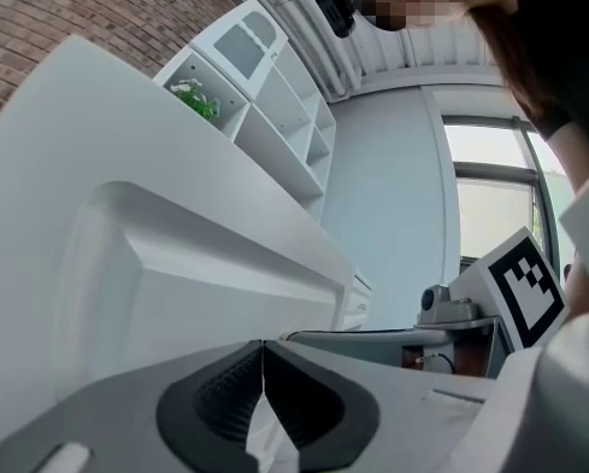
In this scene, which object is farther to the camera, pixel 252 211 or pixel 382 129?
pixel 382 129

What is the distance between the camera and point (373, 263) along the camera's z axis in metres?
1.177

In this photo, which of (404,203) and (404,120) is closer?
(404,203)

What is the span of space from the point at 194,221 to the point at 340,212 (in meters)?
1.399

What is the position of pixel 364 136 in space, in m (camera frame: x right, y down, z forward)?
(0.654, -0.904, 1.568)

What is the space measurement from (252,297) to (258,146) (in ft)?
2.874

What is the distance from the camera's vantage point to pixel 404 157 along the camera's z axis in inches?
52.48

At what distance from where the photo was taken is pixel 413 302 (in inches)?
38.89

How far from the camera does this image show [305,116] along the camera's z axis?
0.969m

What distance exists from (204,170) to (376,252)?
1263 mm

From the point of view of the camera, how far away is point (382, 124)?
1.531 m

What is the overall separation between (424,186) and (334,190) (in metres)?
0.681

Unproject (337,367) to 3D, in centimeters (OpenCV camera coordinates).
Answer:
(2.2, 5.8, 7.1)

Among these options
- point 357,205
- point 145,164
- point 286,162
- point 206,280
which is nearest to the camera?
point 145,164

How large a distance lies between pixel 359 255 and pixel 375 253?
10.4 cm

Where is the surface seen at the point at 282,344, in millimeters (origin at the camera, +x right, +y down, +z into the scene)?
(-5, 62, 94)

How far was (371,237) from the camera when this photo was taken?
1.246 metres

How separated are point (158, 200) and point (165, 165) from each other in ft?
0.059

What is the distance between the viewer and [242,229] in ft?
0.355

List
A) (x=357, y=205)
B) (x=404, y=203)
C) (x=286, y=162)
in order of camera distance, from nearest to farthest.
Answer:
(x=286, y=162)
(x=404, y=203)
(x=357, y=205)

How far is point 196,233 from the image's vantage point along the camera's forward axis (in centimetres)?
9.3

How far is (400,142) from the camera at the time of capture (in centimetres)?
138.7

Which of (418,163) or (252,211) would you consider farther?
(418,163)
